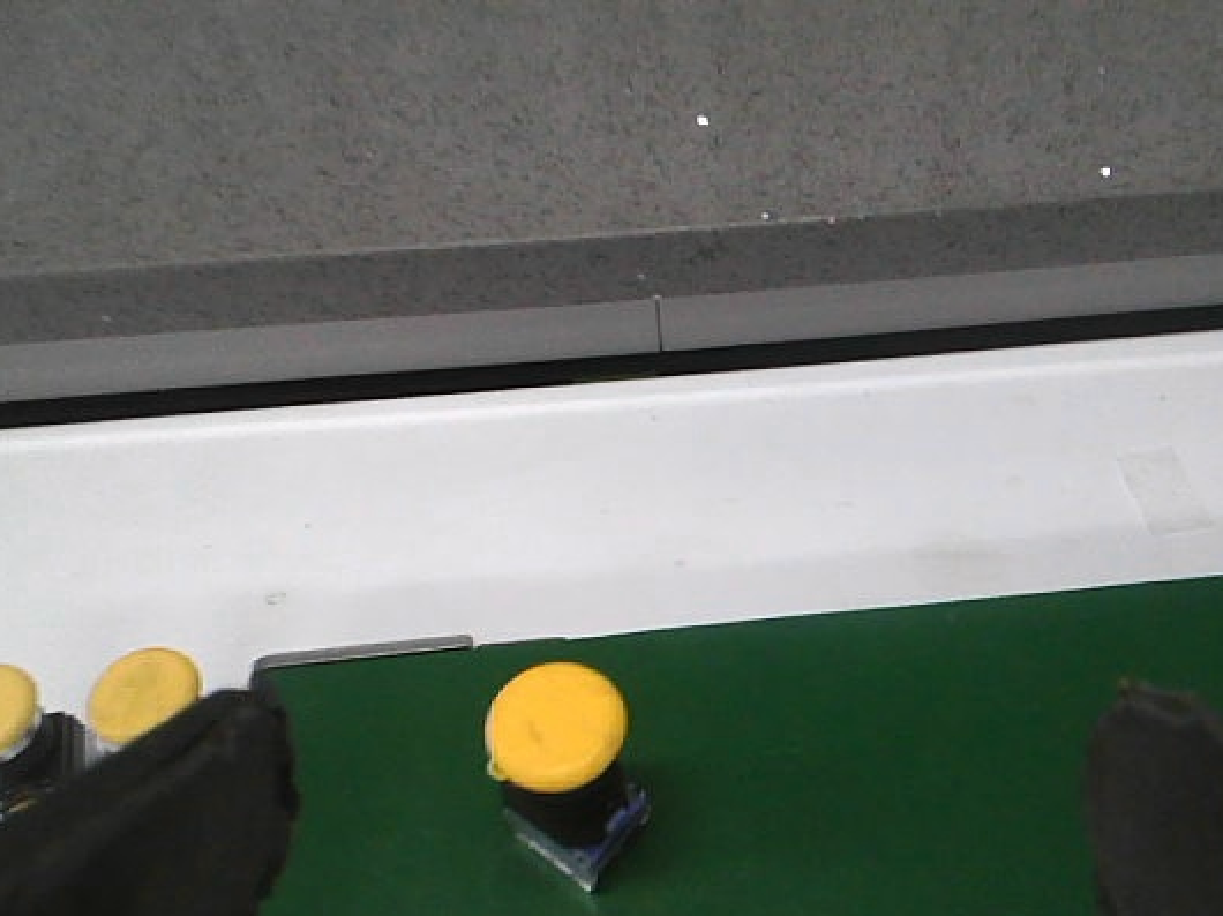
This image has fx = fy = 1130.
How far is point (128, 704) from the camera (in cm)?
38.7
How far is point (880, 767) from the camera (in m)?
0.370
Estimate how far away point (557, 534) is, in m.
0.516
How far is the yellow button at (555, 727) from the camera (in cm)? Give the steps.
True size ≈ 3.7 cm
Opposite edges: (485, 727), (626, 727)
Apparent size = 626 − 485 = 141 px
Distance = focal length × true size ÷ apparent size = 1130 × 3.7 ÷ 141 = 29.7 cm
